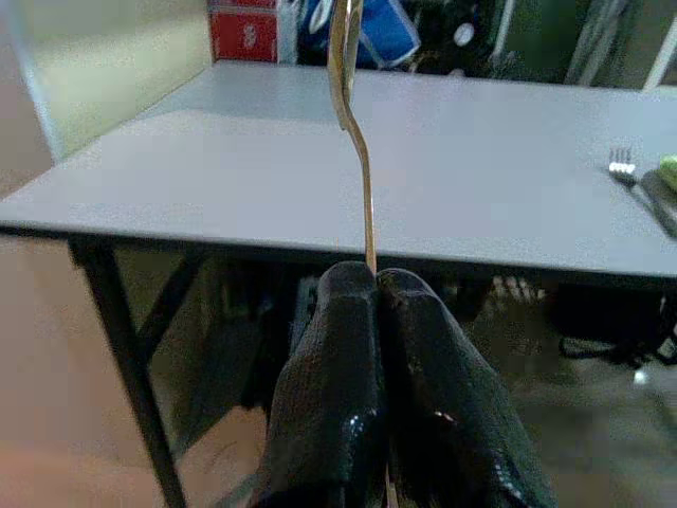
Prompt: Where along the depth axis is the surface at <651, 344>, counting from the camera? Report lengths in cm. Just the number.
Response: 106.0

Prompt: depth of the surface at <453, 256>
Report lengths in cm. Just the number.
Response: 32.8

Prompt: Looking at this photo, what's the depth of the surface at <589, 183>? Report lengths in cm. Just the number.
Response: 45.6

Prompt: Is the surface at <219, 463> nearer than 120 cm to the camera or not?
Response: Yes

